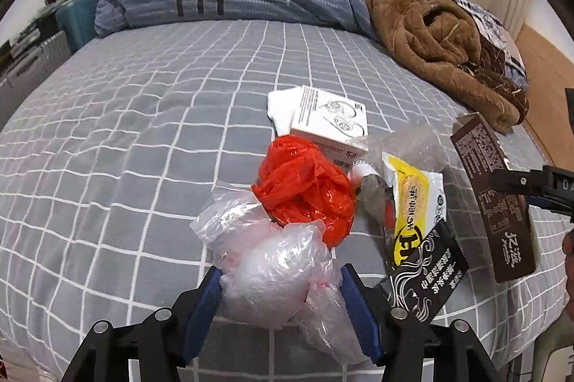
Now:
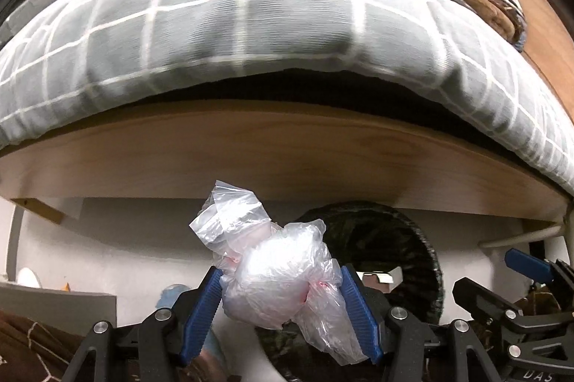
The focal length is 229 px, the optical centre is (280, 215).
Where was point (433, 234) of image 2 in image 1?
hidden
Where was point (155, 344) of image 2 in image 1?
on the gripper
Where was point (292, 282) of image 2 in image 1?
moved
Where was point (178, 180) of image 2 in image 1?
hidden
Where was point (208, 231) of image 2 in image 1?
moved
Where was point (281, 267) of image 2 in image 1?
moved
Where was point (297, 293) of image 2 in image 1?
moved
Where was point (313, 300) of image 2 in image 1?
moved
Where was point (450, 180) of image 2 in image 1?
out of view
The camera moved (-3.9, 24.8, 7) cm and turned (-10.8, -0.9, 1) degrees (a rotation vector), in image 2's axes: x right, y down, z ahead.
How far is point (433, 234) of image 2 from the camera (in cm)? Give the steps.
Match in image 1: hidden, so can't triangulate
Depth ≈ 57.6 cm
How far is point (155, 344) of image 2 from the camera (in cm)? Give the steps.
Match in image 1: it moves with the camera, so can't triangulate
Depth ≈ 5.5 cm
